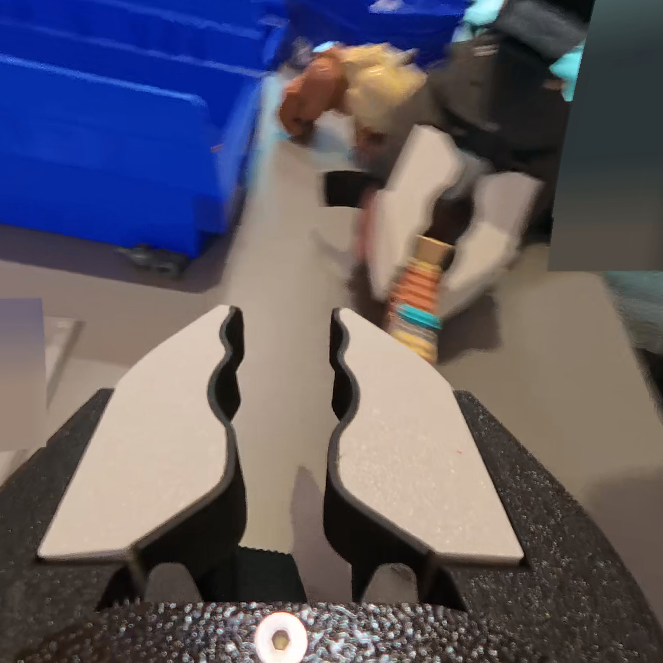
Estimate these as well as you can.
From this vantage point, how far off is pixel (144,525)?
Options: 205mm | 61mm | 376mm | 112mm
61mm

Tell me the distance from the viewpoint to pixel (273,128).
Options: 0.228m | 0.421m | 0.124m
0.421m

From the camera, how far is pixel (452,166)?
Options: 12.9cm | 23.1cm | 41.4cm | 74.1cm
23.1cm

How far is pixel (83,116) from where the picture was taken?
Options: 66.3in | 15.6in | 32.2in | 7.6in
7.6in

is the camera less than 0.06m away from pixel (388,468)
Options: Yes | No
No

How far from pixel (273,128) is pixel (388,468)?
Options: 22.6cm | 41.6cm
41.6cm

